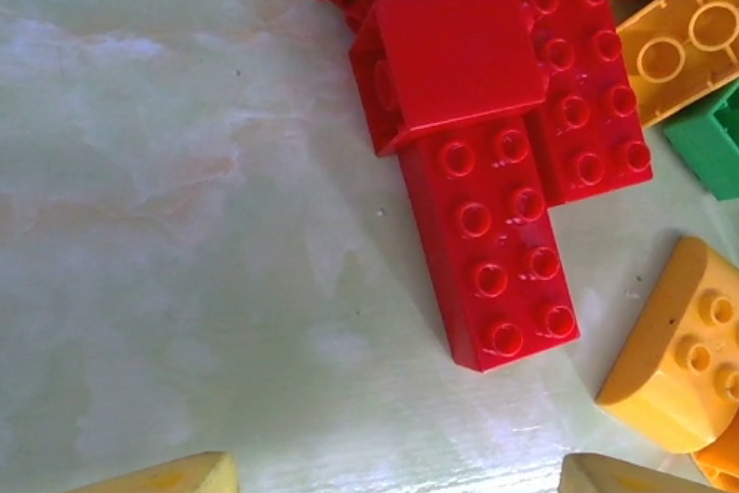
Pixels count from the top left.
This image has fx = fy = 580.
### In the left-right direction, how far is the small red studded plastic brick located at (495, 265) from the fingers (centimeters)? Answer in JSON. Count right as positive.
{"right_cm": 2.5}

### To point directly at the red lego located at (442, 58), which way does the arm need to shift in the wrist camera view, upward or downward? Answer in JSON.
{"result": "up"}

### Which direction and how far sideways to align the fingertips with the red lego located at (442, 58) (centimeters)? Answer in JSON. Positive means right.
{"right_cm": 1.0}

